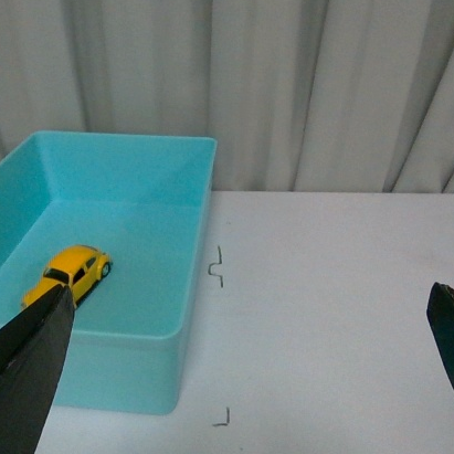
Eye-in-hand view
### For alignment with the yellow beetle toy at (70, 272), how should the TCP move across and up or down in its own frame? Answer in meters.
Left: 0.132 m; down: 0.195 m.

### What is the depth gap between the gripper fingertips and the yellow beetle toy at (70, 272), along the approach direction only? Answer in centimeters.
23.9 cm.

